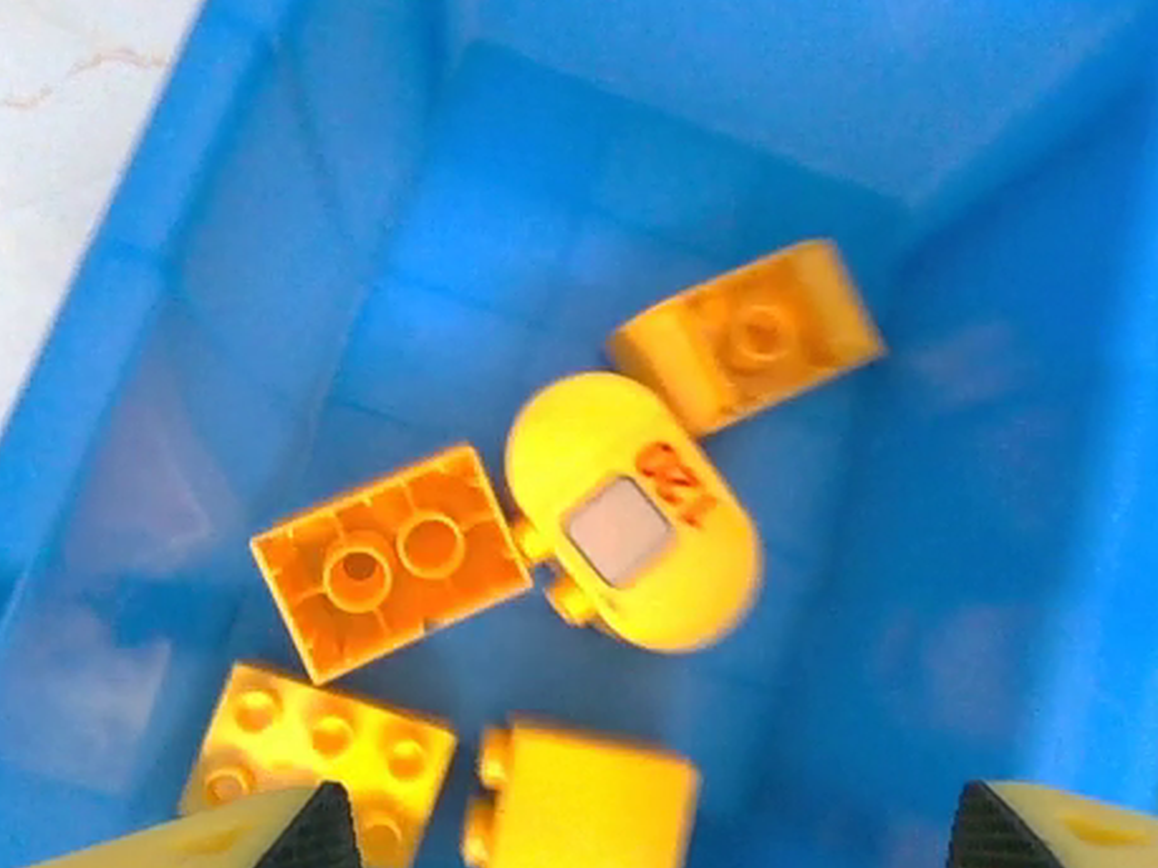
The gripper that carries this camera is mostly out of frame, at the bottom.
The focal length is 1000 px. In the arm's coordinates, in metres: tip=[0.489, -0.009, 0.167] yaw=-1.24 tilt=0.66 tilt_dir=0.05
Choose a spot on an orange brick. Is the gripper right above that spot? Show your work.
Orange brick: at (392, 561)
Where the gripper would land: (538, 737)
Offset right in the picture ≈ -0.030 m
Offset up in the picture ≈ 0.036 m
Picture right, in the arm's axes = (cos(yaw), sin(yaw)) = (cos(-1.24), sin(-1.24)) = (0.325, -0.946)
Picture up, in the arm's axes = (-sin(yaw), cos(yaw)) = (0.946, 0.325)
Move = offset right · picture right + offset up · picture up = -0.030 · (0.325, -0.946) + 0.036 · (0.946, 0.325) = (0.024, 0.040) m
Target = tip + move = (0.489, -0.009) + (0.024, 0.040) = (0.513, 0.031) m
Length of the move = √(0.024² + 0.040²) = 0.047 m
Lined up (within 0.02 m)? 0.047 ≥ 0.02, so no
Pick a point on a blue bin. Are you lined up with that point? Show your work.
Blue bin: at (1108, 127)
Where the gripper would land: (538, 737)
Offset right in the picture ≈ 0.096 m
Offset up in the picture ≈ 0.110 m
Picture right, in the arm's axes = (cos(yaw), sin(yaw)) = (cos(-1.24), sin(-1.24)) = (0.325, -0.946)
Picture up, in the arm's axes = (-sin(yaw), cos(yaw)) = (0.946, 0.325)
Move = offset right · picture right + offset up · picture up = 0.096 · (0.325, -0.946) + 0.110 · (0.946, 0.325) = (0.135, -0.055) m
Target = tip + move = (0.489, -0.009) + (0.135, -0.055) = (0.624, -0.064) m
Length of the move = √(0.135² + (-0.055)²) = 0.146 m
Lined up (within 0.02 m)? 0.146 ≥ 0.02, so no
